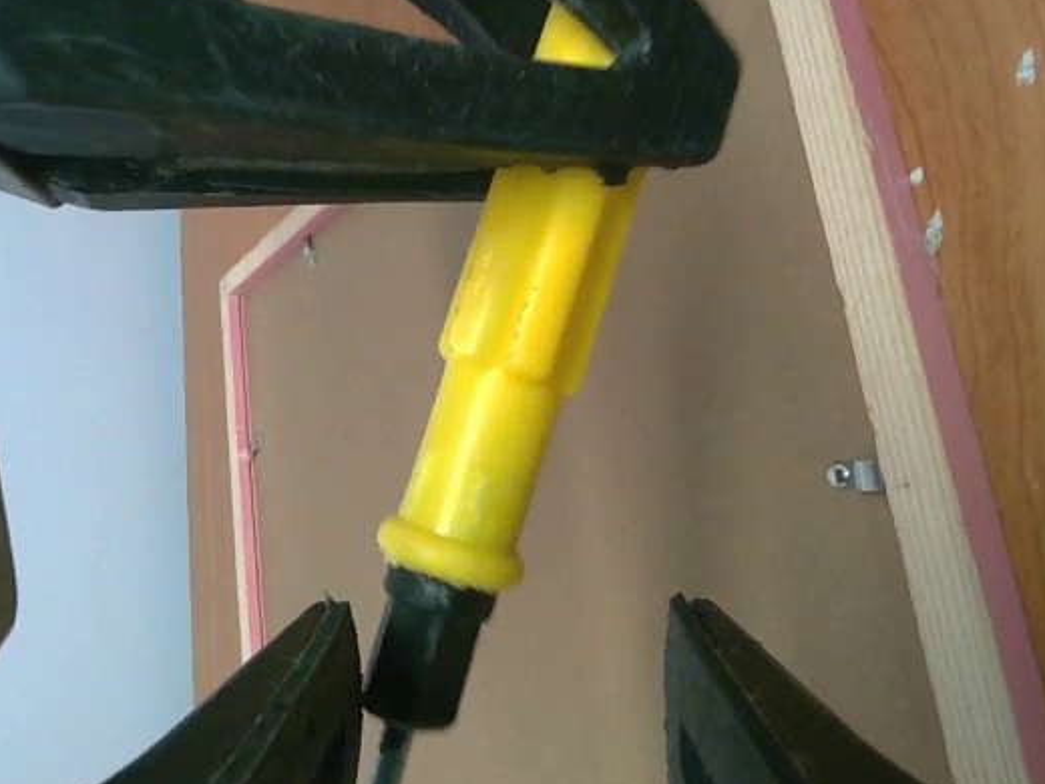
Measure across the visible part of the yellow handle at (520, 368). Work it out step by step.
True span ≈ 1.8 cm
Edge pixels: (441, 344), (577, 386)
Span in the image = √((577 − 441)² + (386 − 344)²) = 142 px
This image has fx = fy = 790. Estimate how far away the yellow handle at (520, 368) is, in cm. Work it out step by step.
Distance from the camera = focal length × true span ÷ span in the image = 790 × 1.8 ÷ 142 = 10.0 cm
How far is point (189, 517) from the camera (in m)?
0.64
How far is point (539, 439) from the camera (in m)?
0.10
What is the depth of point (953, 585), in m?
0.18
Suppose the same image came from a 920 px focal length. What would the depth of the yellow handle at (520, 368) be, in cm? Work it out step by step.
Distance from the camera = focal length × true span ÷ span in the image = 920 × 1.8 ÷ 142 = 11.7 cm
